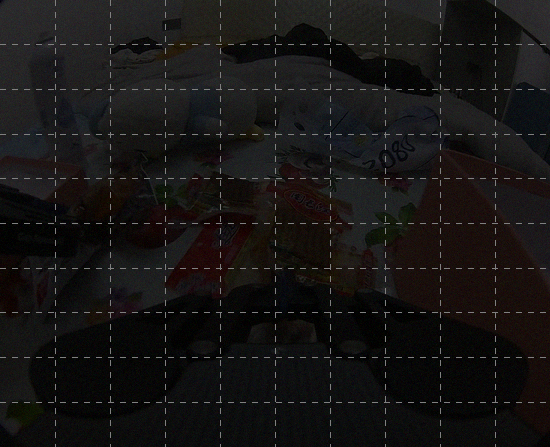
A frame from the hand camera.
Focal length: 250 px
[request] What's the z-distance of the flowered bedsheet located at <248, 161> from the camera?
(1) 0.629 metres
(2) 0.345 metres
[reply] 2
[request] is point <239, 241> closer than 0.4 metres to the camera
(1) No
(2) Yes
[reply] 2
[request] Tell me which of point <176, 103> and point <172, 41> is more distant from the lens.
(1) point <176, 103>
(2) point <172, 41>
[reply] 2
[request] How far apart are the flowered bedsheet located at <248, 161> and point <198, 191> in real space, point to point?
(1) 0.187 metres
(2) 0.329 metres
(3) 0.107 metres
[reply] 3
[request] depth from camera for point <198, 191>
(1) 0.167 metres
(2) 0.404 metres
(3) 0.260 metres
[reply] 3
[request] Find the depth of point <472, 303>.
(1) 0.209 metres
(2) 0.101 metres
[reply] 2
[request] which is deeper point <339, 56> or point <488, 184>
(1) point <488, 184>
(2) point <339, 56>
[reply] 2
